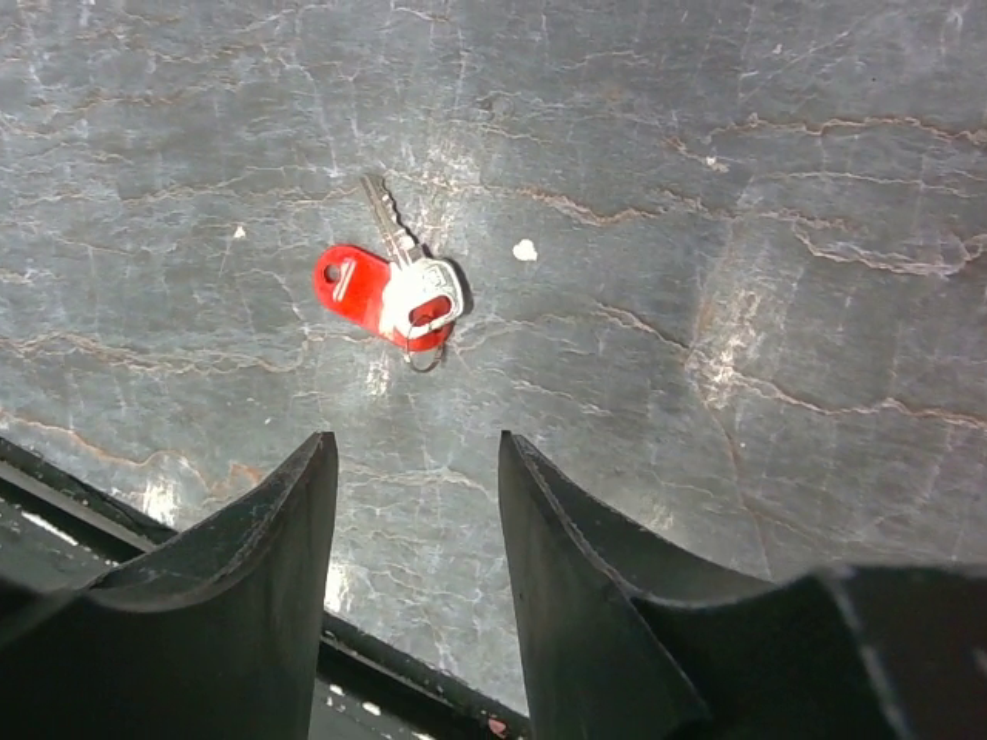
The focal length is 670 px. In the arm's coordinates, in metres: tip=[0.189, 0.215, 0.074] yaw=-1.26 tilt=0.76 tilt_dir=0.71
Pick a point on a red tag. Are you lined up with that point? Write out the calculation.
Red tag: pixel (353, 273)
Going straight down, the gripper lands at: (489, 390)
Error right in the image ≈ -0.043 m
Error up in the image ≈ 0.036 m
Image right, in the arm's axes = (cos(yaw), sin(yaw)) = (cos(-1.26), sin(-1.26)) = (0.306, -0.952)
Image up, in the arm's axes = (-sin(yaw), cos(yaw)) = (0.952, 0.306)
Move = error right · image right + error up · image up = -0.043 · (0.306, -0.952) + 0.036 · (0.952, 0.306) = (0.021, 0.052) m
New position = tip + move = (0.189, 0.215) + (0.021, 0.052) = (0.210, 0.267) m
Distance to move = √(0.021² + 0.052²) = 0.056 m
Lined up (within 0.02 m)? 0.056 ≥ 0.02, so no
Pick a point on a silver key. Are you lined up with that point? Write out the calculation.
Silver key: pixel (426, 278)
Going straight down, the gripper lands at: (489, 390)
Error right in the image ≈ -0.019 m
Error up in the image ≈ 0.035 m
Image right, in the arm's axes = (cos(yaw), sin(yaw)) = (cos(-1.26), sin(-1.26)) = (0.306, -0.952)
Image up, in the arm's axes = (-sin(yaw), cos(yaw)) = (0.952, 0.306)
Move = error right · image right + error up · image up = -0.019 · (0.306, -0.952) + 0.035 · (0.952, 0.306) = (0.028, 0.029) m
New position = tip + move = (0.189, 0.215) + (0.028, 0.029) = (0.217, 0.244) m
Distance to move = √(0.028² + 0.029²) = 0.040 m
Lined up (within 0.02 m)? 0.040 ≥ 0.02, so no
